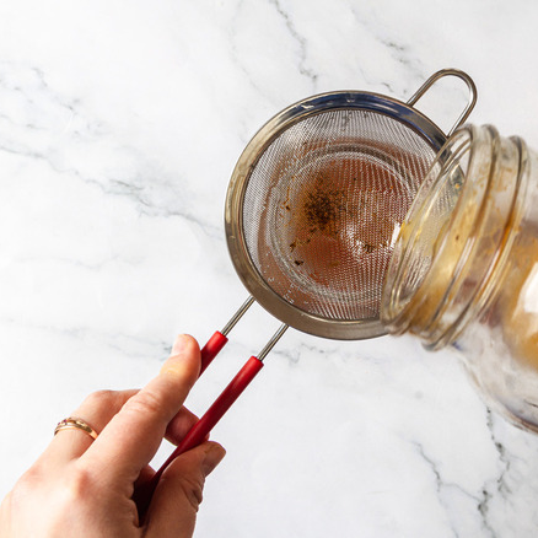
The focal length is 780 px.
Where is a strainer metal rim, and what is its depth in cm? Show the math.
Position in the image: (240, 192)
Endpoints: (274, 315), (348, 91)
Span in the image = sqrt((348 - 274)^2 + (315 - 91)^2) = 236 px
True span: about 10.7 cm
Depth = focal length * true span / span in the image = 780 * 10.7 / 236 = 35.4 cm
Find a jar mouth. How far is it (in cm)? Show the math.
Position in the image: (452, 236)
Endpoints: (413, 332), (494, 128)
Span in the image = sqrt((494 - 413)^2 + (332 - 128)^2) = 219 px
True span: about 7.0 cm
Depth = focal length * true span / span in the image = 780 * 7.0 / 219 = 24.9 cm
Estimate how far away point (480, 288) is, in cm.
24.4
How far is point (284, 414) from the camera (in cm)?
40.1
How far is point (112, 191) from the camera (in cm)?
40.5
